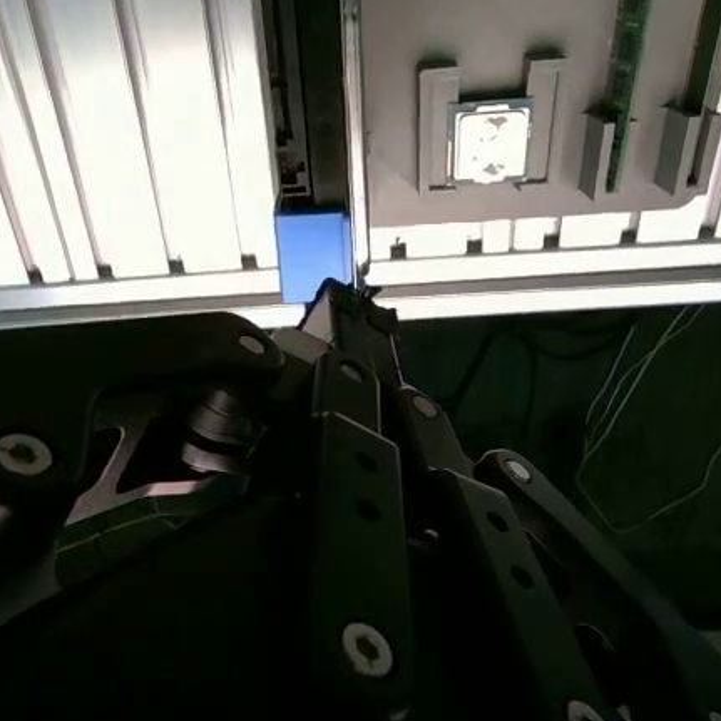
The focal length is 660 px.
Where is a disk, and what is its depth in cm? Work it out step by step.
Position in the image: (313, 253)
Edge pixels: (277, 258), (349, 255)
Size in the image = sqrt((349 - 277)^2 + (258 - 255)^2) = 72 px
Real size ≈ 2.0 cm
Distance = focal length * real size / size in the image = 660 * 2.0 / 72 = 18.3 cm
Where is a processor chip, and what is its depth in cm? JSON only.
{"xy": [494, 144], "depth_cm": 29.8}
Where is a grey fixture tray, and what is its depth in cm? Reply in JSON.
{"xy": [475, 35], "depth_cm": 28.5}
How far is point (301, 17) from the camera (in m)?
0.155
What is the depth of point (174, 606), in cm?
6.9
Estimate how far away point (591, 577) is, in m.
0.103
